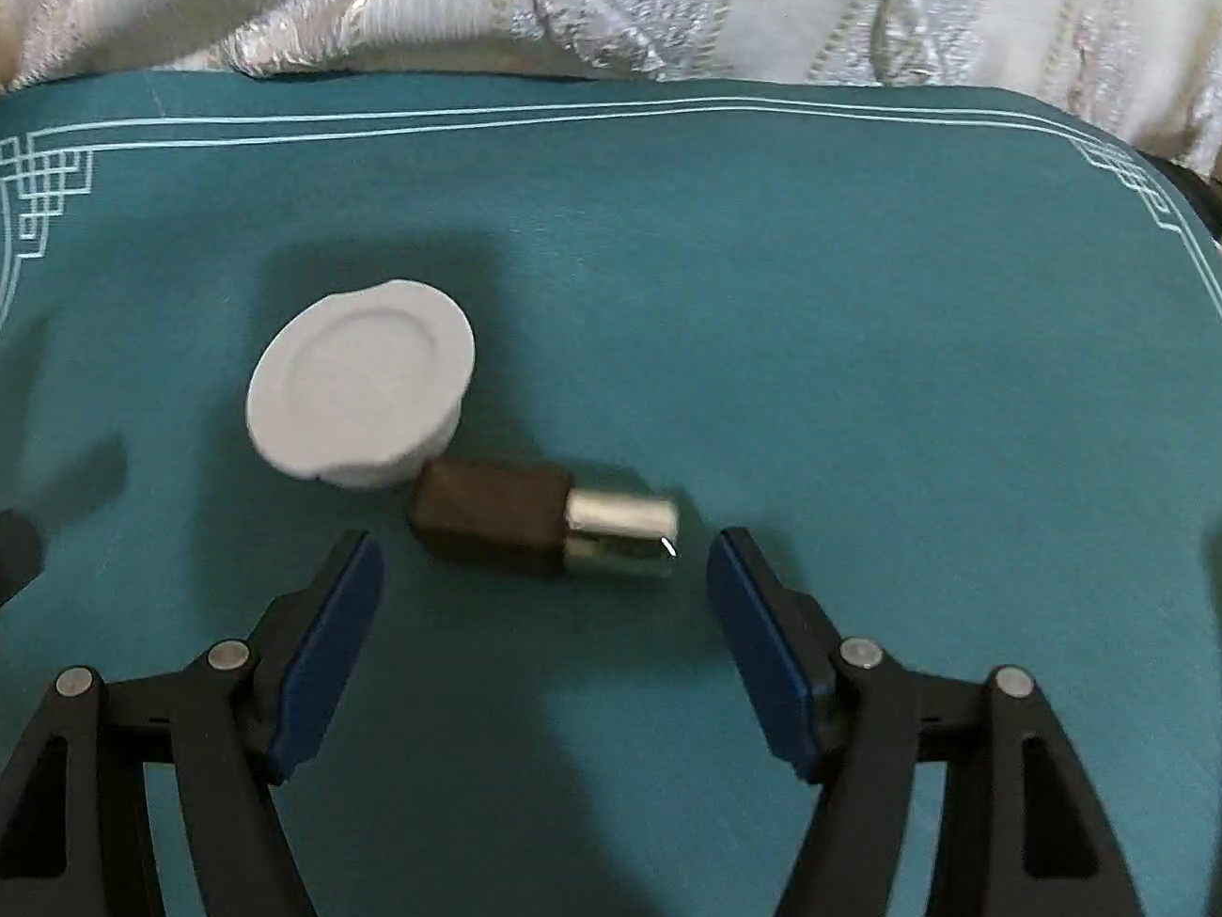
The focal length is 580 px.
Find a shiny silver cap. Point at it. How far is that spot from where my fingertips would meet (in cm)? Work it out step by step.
Where the fingertips would meet: pixel (547, 546), depth ≈ 12.9 cm
Shiny silver cap: pixel (614, 533), depth ≈ 11.6 cm
Ahead = object depth - fingertip depth = 11.6 - 12.9 = -1.3 cm
Right of the fingertips ≈ 1.4 cm
Down from the fingertips ≈ -0.6 cm
Total distance = sqrt(ahead^2 + right^2 + down^2) = sqrt((-1.3)^2 + 1.4^2 + (-0.6)^2) = 2.0 cm
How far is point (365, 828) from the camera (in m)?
0.095
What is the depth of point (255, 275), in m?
0.214
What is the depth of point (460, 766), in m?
0.104
